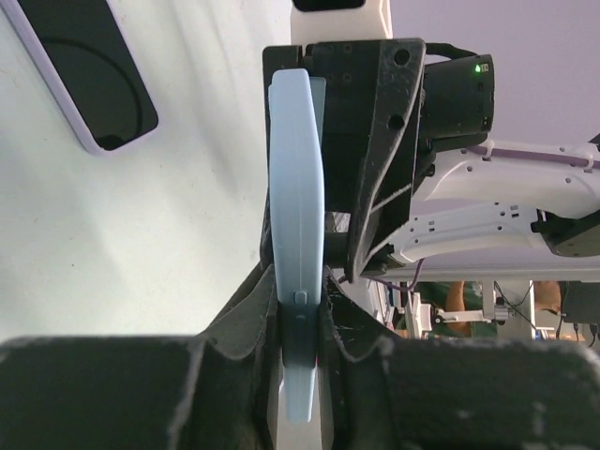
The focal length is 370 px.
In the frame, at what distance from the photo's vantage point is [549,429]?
0.029 m

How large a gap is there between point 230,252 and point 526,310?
931mm

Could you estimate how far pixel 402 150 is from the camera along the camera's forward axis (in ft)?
0.656

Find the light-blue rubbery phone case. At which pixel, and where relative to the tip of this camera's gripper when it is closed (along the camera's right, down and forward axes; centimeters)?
[296, 187], offset (0.0, -2.7, -6.6)

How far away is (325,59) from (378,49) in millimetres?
29

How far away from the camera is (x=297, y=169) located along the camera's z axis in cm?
8.4

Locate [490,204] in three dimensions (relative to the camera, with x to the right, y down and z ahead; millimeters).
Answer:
(240, -29, 466)

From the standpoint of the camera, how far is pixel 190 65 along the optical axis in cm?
37.4

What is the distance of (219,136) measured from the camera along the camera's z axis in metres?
0.412

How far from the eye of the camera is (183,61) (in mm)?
363

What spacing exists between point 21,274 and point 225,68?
1.027ft

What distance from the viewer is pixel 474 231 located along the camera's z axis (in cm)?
47.0

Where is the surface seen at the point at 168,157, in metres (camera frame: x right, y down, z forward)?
(-0.124, -0.064, 0.335)

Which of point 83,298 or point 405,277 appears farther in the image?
point 405,277

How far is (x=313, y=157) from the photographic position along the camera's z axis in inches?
3.34

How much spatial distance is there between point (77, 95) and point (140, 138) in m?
0.055

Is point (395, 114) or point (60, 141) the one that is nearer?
point (395, 114)

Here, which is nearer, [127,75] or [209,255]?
[127,75]
